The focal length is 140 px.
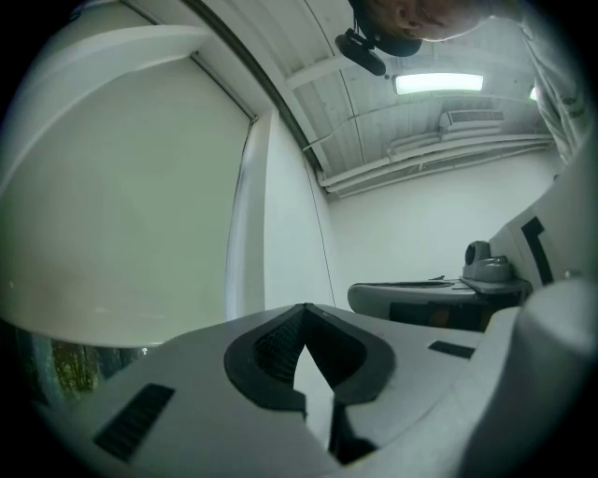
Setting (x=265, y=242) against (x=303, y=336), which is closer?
(x=303, y=336)

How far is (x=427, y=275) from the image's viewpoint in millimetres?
1271

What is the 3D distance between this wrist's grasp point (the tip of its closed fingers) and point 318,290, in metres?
0.72

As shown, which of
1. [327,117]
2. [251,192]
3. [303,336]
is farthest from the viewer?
[327,117]

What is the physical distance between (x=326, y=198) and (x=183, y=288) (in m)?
2.00

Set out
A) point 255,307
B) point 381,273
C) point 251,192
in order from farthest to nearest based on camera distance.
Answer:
point 381,273, point 251,192, point 255,307

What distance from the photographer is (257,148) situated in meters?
0.73

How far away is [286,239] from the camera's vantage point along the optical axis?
0.61 metres

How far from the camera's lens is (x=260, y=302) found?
40.0 cm

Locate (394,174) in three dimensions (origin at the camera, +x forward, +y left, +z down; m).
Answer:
(1.652, -1.311, -0.884)

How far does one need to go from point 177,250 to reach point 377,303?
500 mm

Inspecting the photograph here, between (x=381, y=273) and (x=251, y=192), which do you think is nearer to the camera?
(x=251, y=192)

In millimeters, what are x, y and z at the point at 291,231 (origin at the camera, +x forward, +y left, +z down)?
(678, 45, -27)

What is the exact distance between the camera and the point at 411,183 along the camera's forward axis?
5.327 feet

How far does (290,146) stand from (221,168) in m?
0.78

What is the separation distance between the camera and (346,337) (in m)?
0.06

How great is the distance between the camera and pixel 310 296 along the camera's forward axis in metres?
0.67

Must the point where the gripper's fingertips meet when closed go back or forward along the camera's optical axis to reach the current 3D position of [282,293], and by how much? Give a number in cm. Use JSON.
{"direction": "forward", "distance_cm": 36.6}

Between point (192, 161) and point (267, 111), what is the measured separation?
0.90 metres

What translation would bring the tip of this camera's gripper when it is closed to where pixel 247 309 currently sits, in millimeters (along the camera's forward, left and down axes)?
(313, 185, 187)

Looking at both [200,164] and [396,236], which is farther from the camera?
[396,236]

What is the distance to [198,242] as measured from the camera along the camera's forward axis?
42.2 cm

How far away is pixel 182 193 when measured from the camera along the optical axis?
39.4 cm

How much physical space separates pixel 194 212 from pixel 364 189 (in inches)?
80.04

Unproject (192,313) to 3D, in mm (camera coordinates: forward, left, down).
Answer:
(338, 327, 231)

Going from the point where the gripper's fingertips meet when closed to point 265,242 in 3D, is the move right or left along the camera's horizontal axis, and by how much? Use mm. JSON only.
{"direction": "left", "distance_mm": 126}

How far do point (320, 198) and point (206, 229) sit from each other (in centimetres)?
141.0
